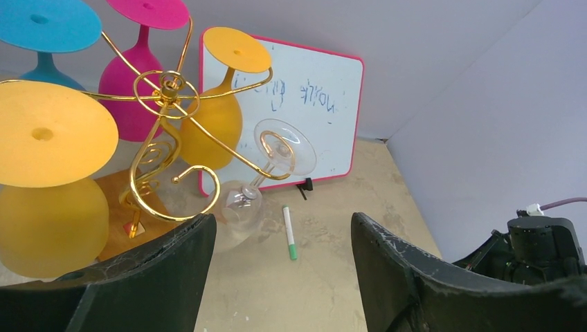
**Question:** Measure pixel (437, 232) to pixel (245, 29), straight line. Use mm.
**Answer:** 796 mm

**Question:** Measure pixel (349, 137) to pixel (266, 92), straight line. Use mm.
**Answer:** 282 mm

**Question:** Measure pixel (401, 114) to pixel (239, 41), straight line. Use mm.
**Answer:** 785 mm

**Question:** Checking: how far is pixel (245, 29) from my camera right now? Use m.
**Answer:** 0.592 m

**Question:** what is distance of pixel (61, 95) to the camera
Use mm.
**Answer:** 185 mm

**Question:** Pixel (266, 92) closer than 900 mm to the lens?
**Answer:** Yes

